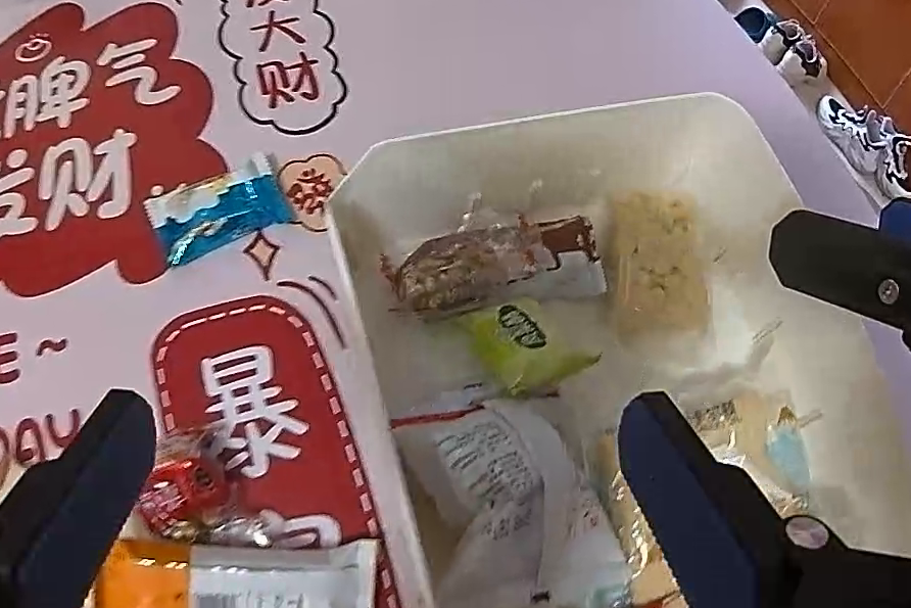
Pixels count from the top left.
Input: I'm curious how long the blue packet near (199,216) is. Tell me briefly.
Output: Measured end to end, the blue packet near (199,216) is approximately 7.7 cm.
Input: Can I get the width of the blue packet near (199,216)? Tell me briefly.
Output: The blue packet near (199,216) is roughly 3.8 cm across.
